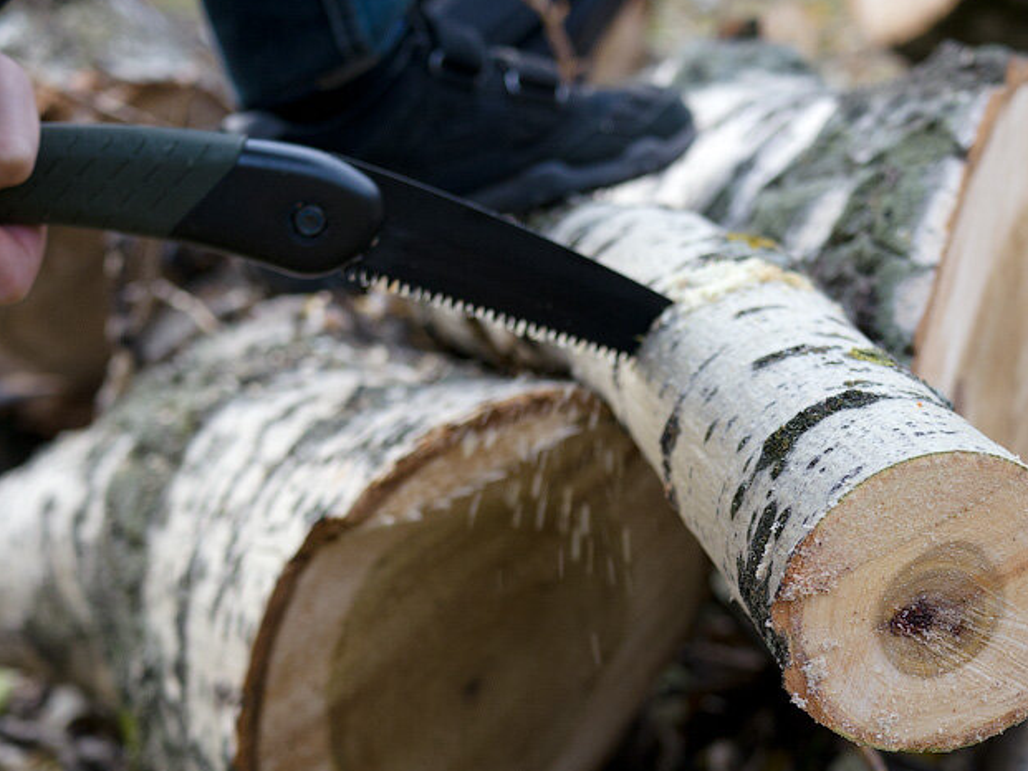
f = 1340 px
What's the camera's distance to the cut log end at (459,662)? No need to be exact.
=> 0.58 metres
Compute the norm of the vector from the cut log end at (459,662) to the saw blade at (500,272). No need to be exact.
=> 0.17 metres
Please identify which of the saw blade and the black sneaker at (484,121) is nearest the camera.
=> The saw blade
